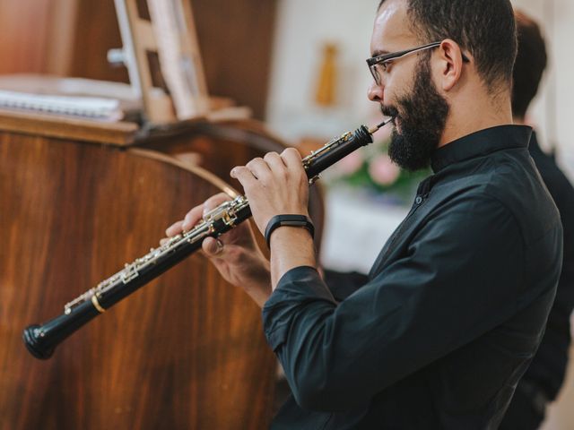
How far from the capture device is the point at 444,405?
43.6 inches

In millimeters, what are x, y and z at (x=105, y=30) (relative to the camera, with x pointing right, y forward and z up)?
(-974, 3775, 988)

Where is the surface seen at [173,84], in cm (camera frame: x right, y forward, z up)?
(-37, 231, 43)

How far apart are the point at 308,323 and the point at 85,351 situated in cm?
77

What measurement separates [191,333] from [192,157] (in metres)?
0.67

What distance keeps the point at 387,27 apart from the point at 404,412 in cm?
63

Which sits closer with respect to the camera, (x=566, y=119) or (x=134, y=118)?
(x=134, y=118)

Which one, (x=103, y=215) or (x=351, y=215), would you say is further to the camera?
(x=351, y=215)

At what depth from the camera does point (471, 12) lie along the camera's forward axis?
3.67 ft

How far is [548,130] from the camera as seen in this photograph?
5.07 meters

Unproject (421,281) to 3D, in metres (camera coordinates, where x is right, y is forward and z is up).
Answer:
(0.19, 0.97, -0.09)

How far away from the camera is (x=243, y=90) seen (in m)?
5.42

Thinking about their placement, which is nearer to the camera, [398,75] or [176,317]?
[398,75]

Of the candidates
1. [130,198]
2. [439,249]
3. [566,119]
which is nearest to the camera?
[439,249]

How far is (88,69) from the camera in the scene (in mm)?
3729

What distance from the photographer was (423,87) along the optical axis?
1145 millimetres

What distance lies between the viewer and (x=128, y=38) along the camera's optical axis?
1.93m

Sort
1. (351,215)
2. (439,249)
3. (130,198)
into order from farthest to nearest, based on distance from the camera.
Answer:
(351,215), (130,198), (439,249)

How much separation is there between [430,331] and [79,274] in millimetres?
901

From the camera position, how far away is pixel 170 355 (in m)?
1.57

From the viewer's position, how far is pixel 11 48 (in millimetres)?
3365

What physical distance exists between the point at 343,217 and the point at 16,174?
2505 millimetres

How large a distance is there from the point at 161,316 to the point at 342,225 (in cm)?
239
